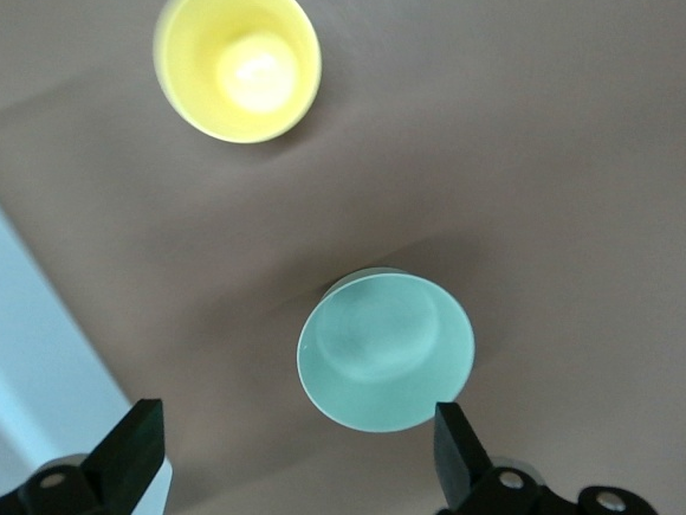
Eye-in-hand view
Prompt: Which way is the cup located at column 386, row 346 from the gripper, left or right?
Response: That's right.

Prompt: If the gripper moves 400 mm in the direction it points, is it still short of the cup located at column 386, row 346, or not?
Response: no

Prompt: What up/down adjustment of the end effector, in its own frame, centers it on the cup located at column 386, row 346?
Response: Move 37 mm down.

